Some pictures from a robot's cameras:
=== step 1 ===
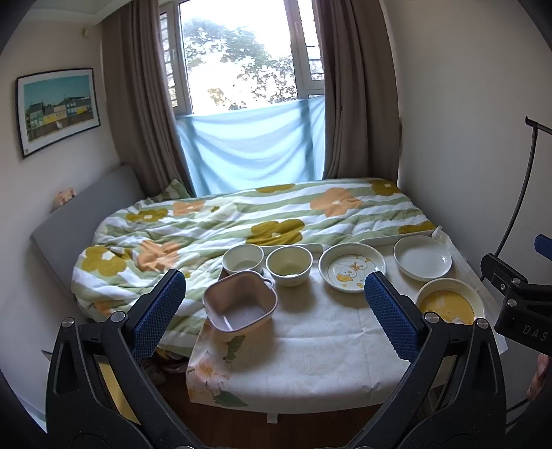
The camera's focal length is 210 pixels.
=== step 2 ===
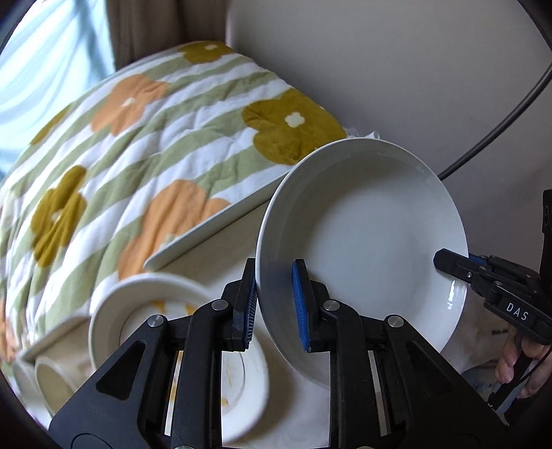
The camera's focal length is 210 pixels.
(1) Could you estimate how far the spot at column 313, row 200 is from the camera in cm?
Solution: Approximately 13.7 centimetres
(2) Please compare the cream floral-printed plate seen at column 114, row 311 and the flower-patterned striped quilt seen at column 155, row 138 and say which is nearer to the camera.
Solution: The cream floral-printed plate
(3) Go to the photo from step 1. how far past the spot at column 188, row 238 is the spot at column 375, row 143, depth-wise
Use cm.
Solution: Approximately 31.6 centimetres
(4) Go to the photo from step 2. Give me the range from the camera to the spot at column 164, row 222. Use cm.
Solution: Approximately 38.2 centimetres
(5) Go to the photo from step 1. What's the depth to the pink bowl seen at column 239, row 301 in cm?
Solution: Approximately 48.3 centimetres
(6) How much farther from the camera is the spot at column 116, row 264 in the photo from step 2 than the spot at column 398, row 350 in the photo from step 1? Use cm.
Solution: 25.4 centimetres
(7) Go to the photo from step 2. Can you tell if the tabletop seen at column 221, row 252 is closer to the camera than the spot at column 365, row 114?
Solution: Yes
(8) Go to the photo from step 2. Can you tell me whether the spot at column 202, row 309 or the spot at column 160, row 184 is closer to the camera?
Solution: The spot at column 202, row 309
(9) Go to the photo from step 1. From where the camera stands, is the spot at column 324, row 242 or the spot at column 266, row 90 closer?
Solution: The spot at column 324, row 242
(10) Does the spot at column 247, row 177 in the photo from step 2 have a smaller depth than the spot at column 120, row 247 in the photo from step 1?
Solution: Yes
